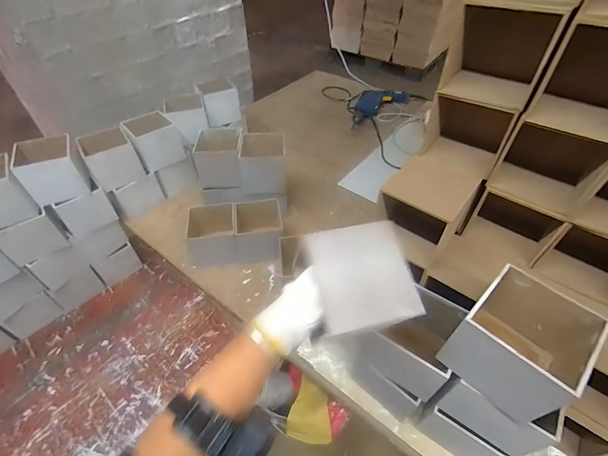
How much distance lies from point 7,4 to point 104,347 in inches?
48.97

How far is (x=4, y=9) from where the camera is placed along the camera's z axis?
1137 mm

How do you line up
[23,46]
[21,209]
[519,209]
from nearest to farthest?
1. [519,209]
2. [21,209]
3. [23,46]

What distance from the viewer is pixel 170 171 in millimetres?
940

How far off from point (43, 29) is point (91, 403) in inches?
52.14

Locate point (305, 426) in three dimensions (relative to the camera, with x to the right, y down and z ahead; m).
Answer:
(0.003, 0.532, 0.856)

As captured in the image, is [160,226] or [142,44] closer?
[160,226]

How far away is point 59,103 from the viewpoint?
146.6 cm

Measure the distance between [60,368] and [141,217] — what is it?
43.0 centimetres

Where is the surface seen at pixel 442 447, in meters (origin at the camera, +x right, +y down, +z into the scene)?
(0.242, 0.384, 0.558)

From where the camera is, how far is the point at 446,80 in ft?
1.50

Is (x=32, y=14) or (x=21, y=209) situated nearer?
(x=21, y=209)

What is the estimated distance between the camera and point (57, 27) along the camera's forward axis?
120.3 cm

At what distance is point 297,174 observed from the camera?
1.05 metres

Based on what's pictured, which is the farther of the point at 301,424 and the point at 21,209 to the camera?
the point at 301,424

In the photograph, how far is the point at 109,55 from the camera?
1368 mm

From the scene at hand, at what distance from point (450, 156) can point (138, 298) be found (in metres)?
0.91

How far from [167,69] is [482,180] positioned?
5.341 feet

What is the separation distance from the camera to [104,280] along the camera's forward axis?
0.95m

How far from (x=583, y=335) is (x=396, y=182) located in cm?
29.4

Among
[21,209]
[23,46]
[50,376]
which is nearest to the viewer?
[21,209]

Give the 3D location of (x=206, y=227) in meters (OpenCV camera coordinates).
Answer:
(-0.258, -0.001, 0.841)

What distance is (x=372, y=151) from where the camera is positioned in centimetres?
113.9
